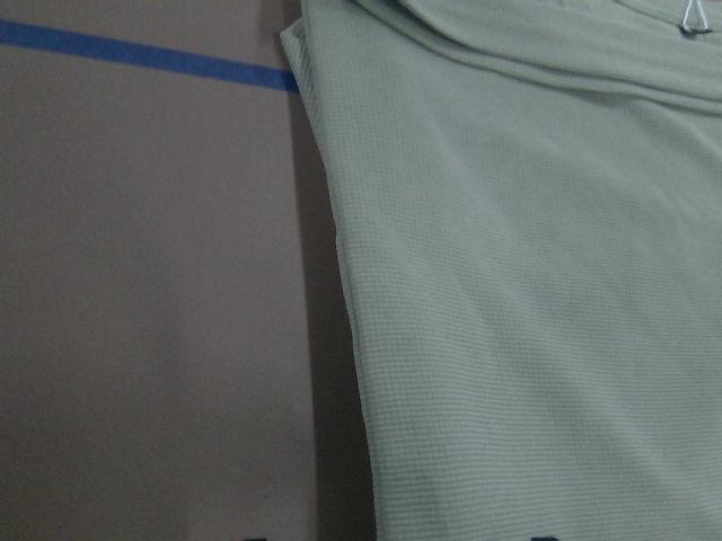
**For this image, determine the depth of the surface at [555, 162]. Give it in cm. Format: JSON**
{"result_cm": 26.1}

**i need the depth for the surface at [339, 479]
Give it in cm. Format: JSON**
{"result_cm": 18.8}

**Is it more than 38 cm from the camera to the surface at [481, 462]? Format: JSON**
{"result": false}

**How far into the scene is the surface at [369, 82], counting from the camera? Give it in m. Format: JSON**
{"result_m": 0.233}

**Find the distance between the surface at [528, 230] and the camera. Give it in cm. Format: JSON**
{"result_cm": 24.4}

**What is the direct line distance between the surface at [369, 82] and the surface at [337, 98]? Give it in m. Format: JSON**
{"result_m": 0.019}

